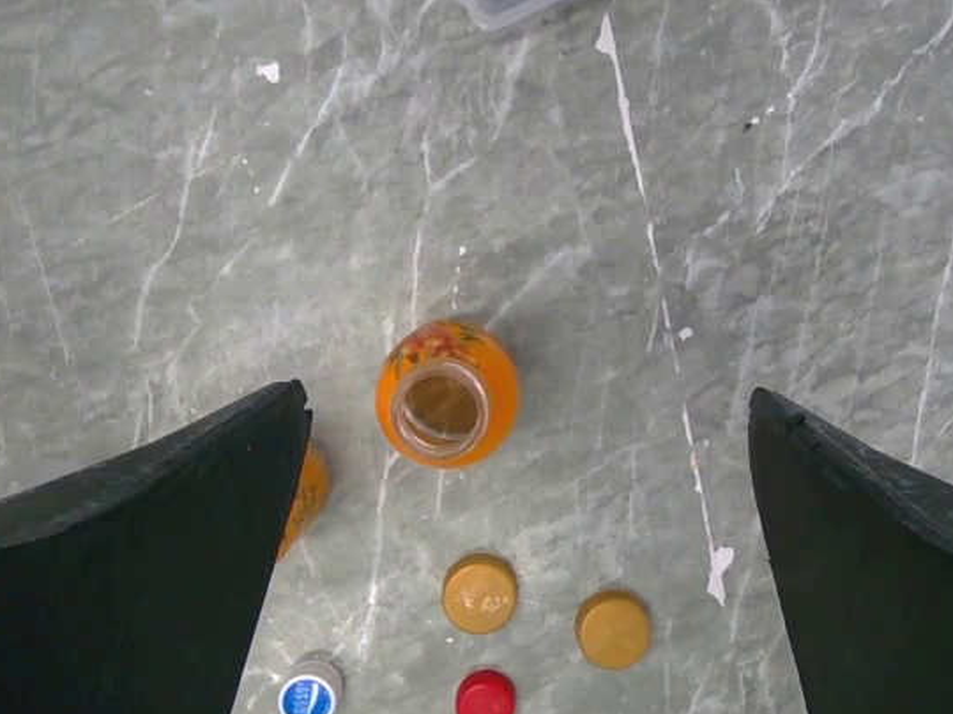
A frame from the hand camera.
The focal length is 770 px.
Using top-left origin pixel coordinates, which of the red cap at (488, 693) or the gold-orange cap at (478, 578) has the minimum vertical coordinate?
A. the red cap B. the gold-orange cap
B
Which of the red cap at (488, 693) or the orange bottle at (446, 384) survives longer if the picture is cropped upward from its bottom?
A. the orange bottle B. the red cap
A
